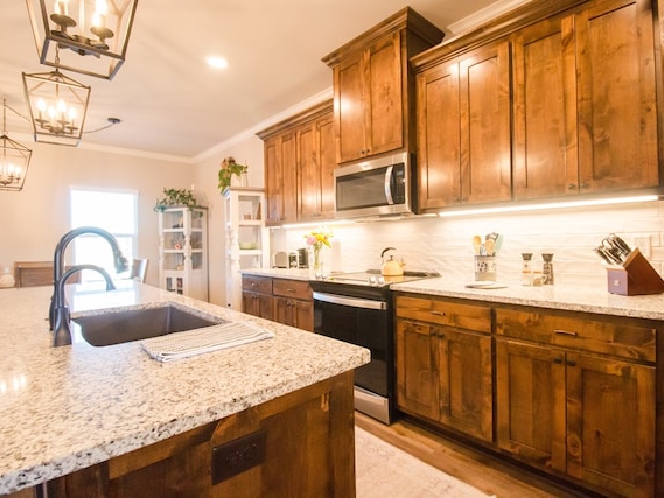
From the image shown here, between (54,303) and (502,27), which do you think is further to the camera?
(502,27)

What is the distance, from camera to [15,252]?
4722mm

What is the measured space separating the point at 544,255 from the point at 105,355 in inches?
86.2

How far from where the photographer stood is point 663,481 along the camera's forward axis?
1.34 m

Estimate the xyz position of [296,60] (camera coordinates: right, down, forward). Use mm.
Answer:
(-298, -1632, 3011)

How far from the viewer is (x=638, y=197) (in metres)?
1.71

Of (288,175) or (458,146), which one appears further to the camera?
(288,175)

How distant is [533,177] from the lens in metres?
1.97

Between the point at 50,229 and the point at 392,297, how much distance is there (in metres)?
5.07

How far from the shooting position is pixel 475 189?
2218mm

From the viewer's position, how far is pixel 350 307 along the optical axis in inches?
99.5

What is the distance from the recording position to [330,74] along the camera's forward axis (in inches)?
129

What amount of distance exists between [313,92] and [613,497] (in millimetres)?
3800

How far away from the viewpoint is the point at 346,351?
0.90 meters

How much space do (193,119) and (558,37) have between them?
12.8 feet

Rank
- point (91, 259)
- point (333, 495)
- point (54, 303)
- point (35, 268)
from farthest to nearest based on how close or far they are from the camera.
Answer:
1. point (91, 259)
2. point (35, 268)
3. point (54, 303)
4. point (333, 495)

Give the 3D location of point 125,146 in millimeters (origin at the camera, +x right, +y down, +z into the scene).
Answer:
(-3164, -1579, 5447)

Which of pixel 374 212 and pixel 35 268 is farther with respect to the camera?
pixel 35 268

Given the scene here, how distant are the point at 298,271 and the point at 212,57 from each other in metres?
2.08

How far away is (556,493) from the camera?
1.65 meters

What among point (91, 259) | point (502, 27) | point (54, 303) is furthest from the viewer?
point (91, 259)

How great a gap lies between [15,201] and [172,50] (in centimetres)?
359

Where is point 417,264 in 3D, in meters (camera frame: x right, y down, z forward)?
(0.72, 0.13, 2.92)
